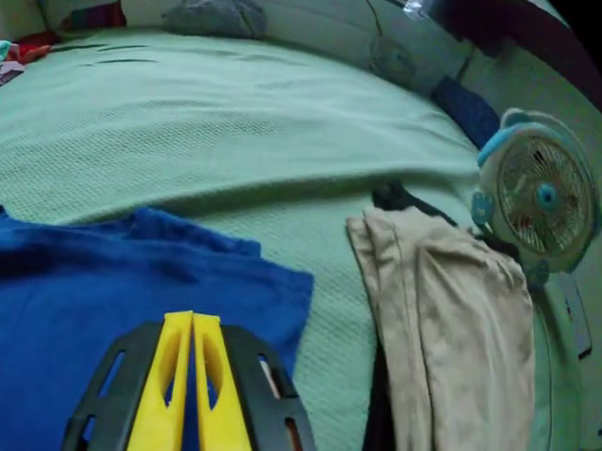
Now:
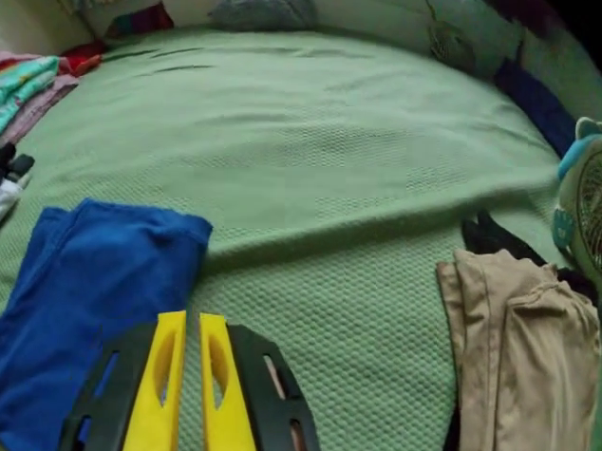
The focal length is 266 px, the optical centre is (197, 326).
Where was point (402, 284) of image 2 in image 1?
[312, 235]
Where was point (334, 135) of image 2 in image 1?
[256, 119]
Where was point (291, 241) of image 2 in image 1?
[204, 196]
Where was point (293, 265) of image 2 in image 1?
[207, 218]
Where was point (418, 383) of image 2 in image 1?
[335, 321]
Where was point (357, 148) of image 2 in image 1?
[276, 131]
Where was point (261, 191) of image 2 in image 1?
[181, 160]
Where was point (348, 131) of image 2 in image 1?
[270, 117]
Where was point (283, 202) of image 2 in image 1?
[201, 169]
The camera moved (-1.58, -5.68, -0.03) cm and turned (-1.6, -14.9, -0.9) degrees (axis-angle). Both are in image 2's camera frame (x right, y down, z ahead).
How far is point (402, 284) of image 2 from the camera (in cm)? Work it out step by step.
Match in image 1: (312, 235)
Lens distortion: too large to triangulate
Depth ≈ 20.8 cm
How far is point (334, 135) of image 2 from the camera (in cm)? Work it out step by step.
Match in image 1: (256, 119)
Lens distortion: too large to triangulate
Depth ≈ 29.2 cm
